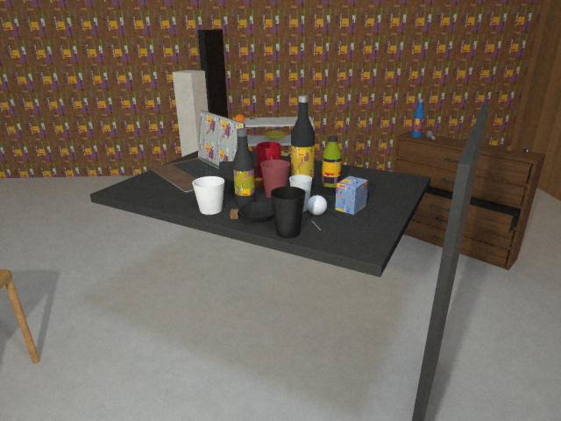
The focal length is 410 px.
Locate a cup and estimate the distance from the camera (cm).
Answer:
[274,174], 122.5 cm

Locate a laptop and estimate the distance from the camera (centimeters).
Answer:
(209,153), 156.3 centimeters

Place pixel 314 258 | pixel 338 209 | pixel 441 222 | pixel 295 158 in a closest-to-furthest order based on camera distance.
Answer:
1. pixel 314 258
2. pixel 338 209
3. pixel 295 158
4. pixel 441 222

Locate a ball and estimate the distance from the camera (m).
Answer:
[316, 204], 1.133 m

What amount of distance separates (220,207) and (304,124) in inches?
14.35

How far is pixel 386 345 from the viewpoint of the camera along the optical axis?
183.2 centimetres

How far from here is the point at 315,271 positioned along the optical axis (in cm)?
238.2

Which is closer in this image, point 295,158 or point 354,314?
point 295,158

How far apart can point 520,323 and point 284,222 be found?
5.151ft

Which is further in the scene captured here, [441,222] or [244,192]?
[441,222]

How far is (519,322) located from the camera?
1962 millimetres

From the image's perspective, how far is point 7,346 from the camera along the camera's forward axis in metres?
1.85

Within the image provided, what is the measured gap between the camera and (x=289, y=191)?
1064 millimetres

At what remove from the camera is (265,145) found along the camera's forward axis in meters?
1.47

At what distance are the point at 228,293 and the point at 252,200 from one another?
1105 millimetres

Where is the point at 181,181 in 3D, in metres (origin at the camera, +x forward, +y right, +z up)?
(1.391, -0.339, 0.098)

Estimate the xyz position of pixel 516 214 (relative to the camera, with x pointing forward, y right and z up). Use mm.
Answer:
(2221, 1295, -22)

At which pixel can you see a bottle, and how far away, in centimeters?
[302,142], 125.9 centimeters

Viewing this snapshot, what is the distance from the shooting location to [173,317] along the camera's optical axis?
201.7 centimetres

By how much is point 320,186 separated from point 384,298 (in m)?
1.03

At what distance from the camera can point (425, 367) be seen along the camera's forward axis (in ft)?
3.12
